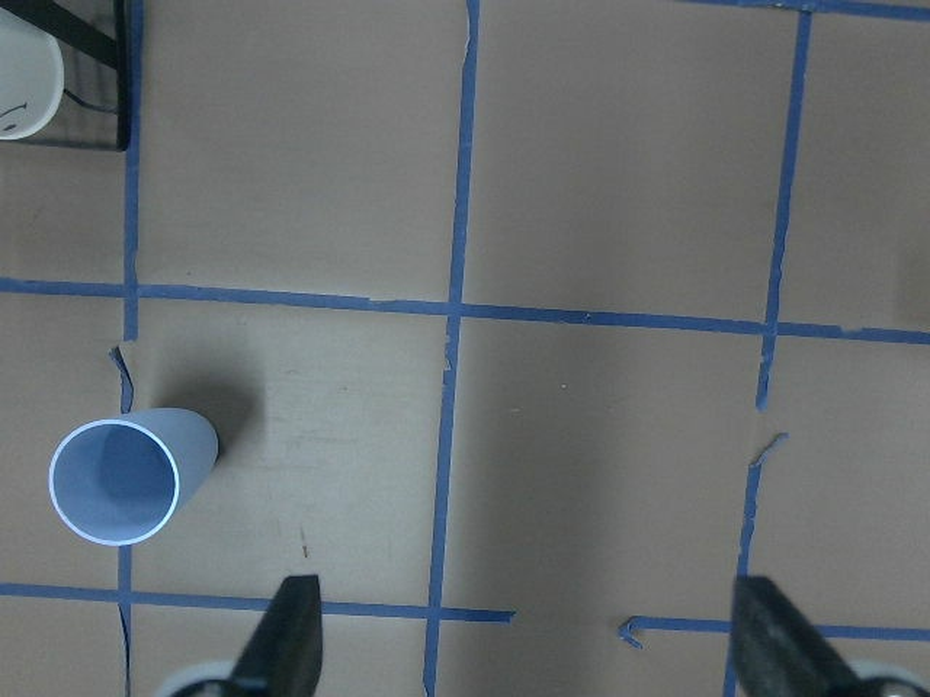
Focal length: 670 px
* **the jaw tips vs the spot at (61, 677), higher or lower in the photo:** higher
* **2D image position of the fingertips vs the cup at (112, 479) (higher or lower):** lower
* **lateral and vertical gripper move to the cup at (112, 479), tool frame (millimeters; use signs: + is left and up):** (259, -64)
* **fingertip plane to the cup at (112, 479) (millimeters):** 293
